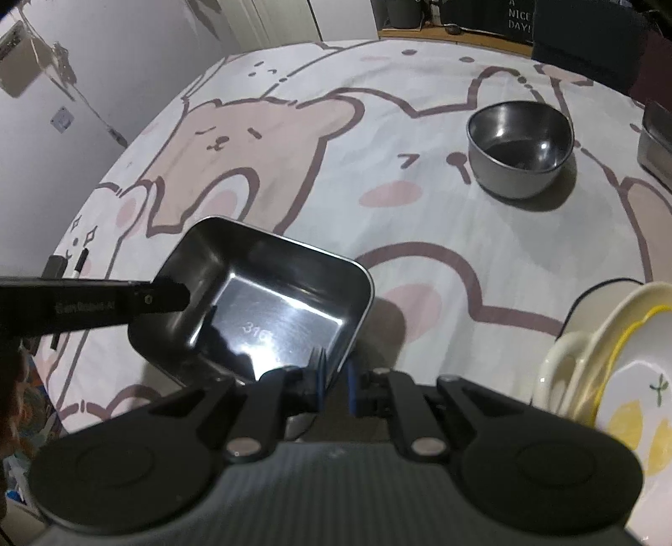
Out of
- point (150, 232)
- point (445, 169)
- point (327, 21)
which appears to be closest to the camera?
point (445, 169)

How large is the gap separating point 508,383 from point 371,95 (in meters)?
0.339

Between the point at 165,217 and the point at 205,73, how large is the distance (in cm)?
45.1

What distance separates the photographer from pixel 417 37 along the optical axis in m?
1.473

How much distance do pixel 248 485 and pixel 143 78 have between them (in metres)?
1.039

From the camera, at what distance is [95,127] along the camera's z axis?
582 mm

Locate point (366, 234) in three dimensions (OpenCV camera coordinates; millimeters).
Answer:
(23, -40, 241)

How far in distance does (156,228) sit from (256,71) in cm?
35.1

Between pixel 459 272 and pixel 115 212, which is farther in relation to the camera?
pixel 115 212

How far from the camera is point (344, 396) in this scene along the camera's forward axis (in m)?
0.191

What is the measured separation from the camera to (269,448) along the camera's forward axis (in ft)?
0.186

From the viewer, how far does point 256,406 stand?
0.240ft

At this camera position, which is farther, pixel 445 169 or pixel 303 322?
pixel 445 169

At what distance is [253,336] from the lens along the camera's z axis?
0.637 feet

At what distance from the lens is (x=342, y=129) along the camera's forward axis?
1.010 feet

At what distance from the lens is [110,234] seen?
13.60 inches

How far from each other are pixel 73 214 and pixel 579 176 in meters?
1.037

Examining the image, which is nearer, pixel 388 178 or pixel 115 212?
pixel 388 178

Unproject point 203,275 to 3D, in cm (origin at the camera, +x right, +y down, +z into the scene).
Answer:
(-9.2, -0.7, 20.1)

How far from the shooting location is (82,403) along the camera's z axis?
239 millimetres

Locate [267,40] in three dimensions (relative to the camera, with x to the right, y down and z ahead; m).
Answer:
(-0.562, -1.983, 1.918)

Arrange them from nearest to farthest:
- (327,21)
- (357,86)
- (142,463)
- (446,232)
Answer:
(142,463) < (446,232) < (357,86) < (327,21)

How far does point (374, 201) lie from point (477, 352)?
14.6 centimetres
